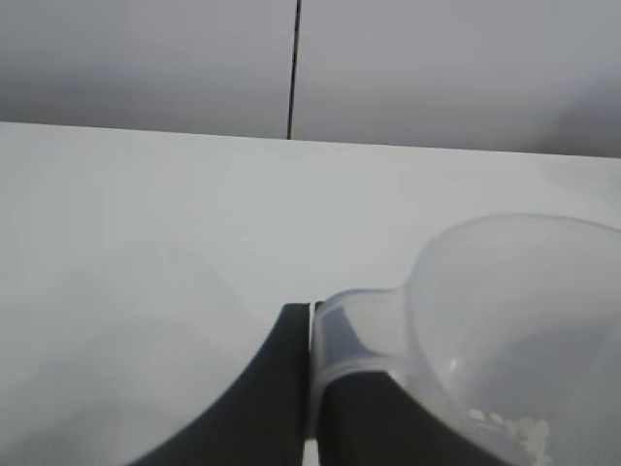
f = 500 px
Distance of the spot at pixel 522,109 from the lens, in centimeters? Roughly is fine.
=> Approximately 47 centimeters.
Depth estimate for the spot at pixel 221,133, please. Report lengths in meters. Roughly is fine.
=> Approximately 0.48 meters.
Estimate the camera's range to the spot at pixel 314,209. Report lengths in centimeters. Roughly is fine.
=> Approximately 36 centimeters.
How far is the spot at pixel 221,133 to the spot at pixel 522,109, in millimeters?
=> Approximately 284 millimeters.
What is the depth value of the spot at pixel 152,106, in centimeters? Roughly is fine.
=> Approximately 46 centimeters.
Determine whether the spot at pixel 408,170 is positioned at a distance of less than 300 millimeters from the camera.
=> No.
